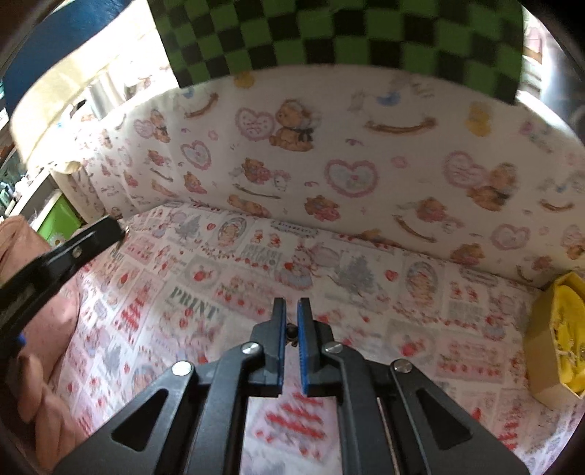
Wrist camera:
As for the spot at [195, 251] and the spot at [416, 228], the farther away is the spot at [195, 251].
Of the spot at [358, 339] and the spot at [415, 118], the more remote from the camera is the spot at [358, 339].
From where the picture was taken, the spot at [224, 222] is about 8.5 in away.
